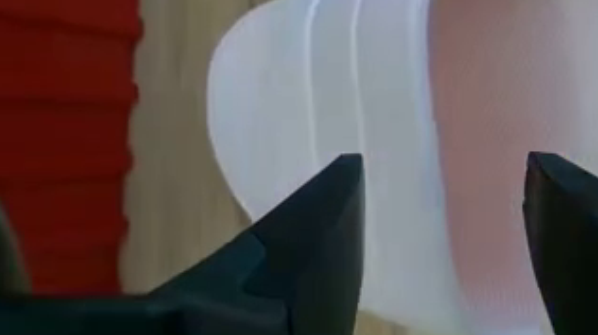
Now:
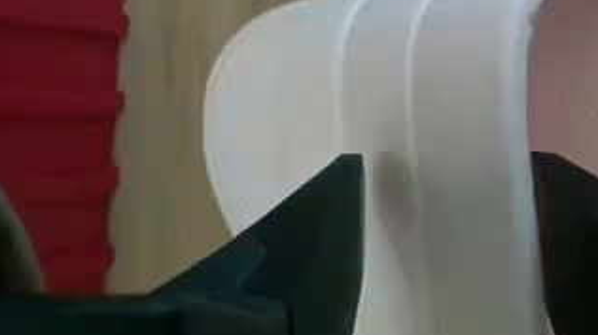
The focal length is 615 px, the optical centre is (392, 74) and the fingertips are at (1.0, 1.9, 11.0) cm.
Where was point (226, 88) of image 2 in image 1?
[223, 77]
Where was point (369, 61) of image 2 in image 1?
[328, 48]
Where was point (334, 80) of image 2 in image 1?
[305, 67]
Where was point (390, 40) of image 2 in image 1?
[341, 27]
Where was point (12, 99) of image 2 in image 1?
[44, 87]
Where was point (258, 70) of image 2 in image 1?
[249, 61]
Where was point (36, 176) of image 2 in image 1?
[58, 160]
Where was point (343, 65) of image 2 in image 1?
[310, 52]
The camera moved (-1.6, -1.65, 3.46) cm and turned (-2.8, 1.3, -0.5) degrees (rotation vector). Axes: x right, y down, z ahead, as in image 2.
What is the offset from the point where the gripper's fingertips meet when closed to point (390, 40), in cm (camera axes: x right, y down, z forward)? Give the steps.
Match in image 1: (341, 27)
Lens distortion: small
Corrected for the turn = (341, 27) rotated by (2.8, -1.3, 0.5) degrees = (327, -4)
Disparity in x = 327 - 390 = -63 px
Pixels from centre = 327 - 392 = -65 px
Depth = (focal length * move right - pixels from centre * move ahead) / disparity = (615 * (-1.6) - (-65) * 3.46) / (-63) = (-984 - (-224.9)) / (-63) = -759.1 / (-63) = 12.0 cm
Right of the camera = (x - centre x) * depth / focal length = (390 - 392) * 12.0 / 615 = 0.0 cm
Down from the camera = (y - centre y) * depth / focal length = (40 - 74) * 12.0 / 615 = -0.7 cm
Offset = (right, down, depth) - fingertips = (0.0, -0.7, 12.0) - (1.0, 1.9, 11.0) = (-1.0, -2.6, 1.0) cm
Between the fingers? no
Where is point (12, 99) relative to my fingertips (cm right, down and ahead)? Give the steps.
Match in image 1: (44, 87)
Lens distortion: small
Corrected for the turn = (44, 87) rotated by (2.8, -1.3, 0.5) degrees = (25, 54)
Disparity in y = 54 - 99 = -45 px
Pixels from centre = 54 - 74 = -20 px
Depth = (focal length * move down - pixels from centre * move ahead) / disparity = (615 * (-1.65) - (-20) * 3.46) / (-45) = (-1014.75 - (-69.2)) / (-45) = -945.55 / (-45) = 21.0 cm
Right of the camera ~ -13.2 cm
Down from the camera ~ 0.9 cm
Offset = (right, down, depth) - fingertips = (-13.2, 0.9, 21.0) - (1.0, 1.9, 11.0) = (-14.2, -1.0, 10.0) cm
Between the fingers? no
